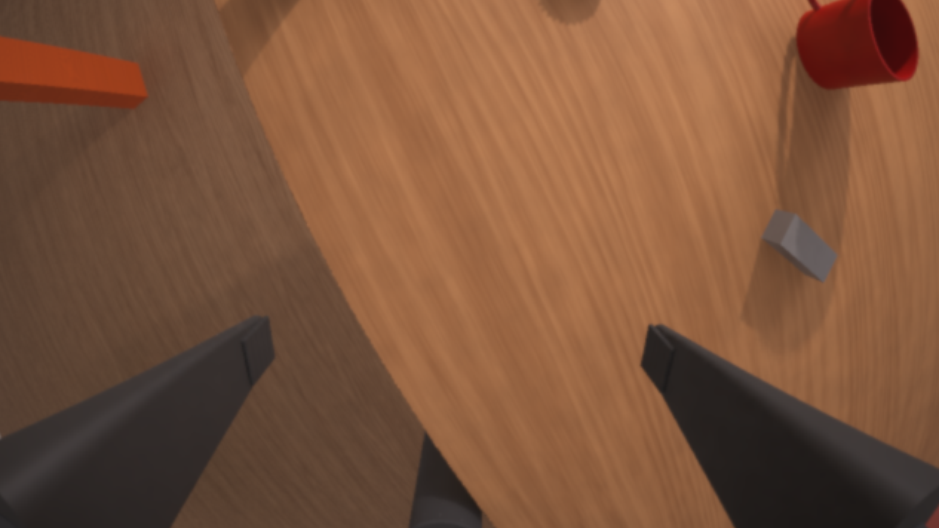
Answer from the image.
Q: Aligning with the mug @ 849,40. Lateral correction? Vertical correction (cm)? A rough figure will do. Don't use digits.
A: thirty-five centimetres right, sixteen centimetres up
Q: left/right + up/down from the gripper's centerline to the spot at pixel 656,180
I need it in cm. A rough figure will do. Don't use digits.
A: seventeen centimetres right, one centimetre up
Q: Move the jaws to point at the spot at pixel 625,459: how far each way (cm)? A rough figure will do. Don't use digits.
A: eighteen centimetres right, twenty-nine centimetres down
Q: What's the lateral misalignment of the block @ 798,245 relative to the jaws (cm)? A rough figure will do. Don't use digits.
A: thirty-three centimetres right
